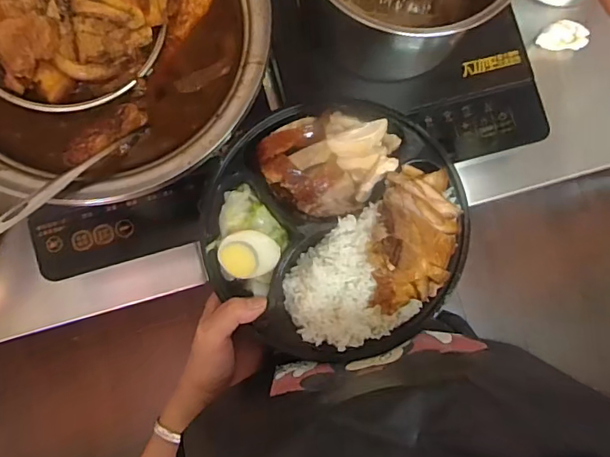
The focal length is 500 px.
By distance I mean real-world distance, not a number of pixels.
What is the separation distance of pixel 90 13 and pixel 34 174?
0.494 ft

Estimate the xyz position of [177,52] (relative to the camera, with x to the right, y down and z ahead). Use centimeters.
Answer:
(-11.4, -15.8, 44.8)

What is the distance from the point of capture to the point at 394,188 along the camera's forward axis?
0.385 metres

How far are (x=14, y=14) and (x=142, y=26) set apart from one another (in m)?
0.103

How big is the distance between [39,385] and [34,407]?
70 millimetres

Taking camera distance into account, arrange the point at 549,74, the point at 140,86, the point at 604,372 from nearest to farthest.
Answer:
the point at 140,86 < the point at 549,74 < the point at 604,372

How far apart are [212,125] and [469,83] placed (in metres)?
0.314

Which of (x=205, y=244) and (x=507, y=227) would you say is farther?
(x=507, y=227)

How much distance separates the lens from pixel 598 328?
1.490m

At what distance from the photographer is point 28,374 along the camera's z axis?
4.661 feet

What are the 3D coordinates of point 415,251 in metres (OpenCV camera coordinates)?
(0.083, 0.018, 0.374)

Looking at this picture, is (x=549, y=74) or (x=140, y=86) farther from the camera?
(x=549, y=74)

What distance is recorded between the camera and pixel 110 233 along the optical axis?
0.534 meters

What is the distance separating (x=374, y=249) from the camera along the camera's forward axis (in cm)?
37.4

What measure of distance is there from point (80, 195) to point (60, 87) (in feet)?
0.329

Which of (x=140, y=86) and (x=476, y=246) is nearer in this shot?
(x=140, y=86)

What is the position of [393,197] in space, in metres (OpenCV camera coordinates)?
(0.068, -0.024, 0.384)

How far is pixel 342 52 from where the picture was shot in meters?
0.550

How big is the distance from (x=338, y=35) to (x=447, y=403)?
422mm

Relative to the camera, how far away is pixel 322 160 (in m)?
0.401

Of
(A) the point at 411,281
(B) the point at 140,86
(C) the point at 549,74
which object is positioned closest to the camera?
(A) the point at 411,281

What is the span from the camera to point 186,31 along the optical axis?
17.74 inches

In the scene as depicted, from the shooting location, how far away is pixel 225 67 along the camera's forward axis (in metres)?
0.452
